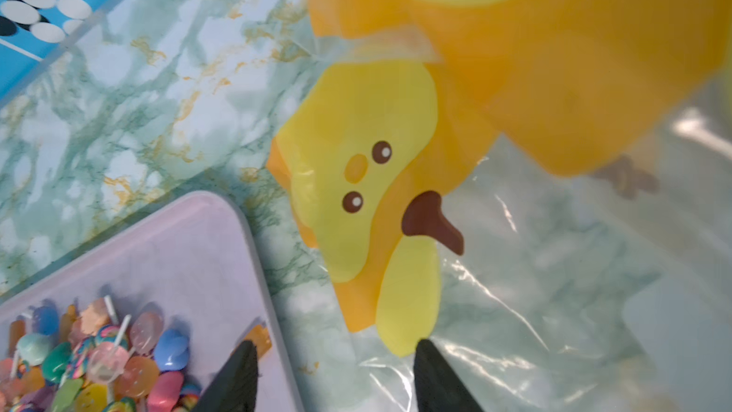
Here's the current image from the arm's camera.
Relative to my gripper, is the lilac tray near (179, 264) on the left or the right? left
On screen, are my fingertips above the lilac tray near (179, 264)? no
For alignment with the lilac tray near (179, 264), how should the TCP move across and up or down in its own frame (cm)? left 9.5 centimeters; down 4.7 centimeters
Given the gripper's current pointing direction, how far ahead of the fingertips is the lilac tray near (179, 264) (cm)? around 9.3 centimeters
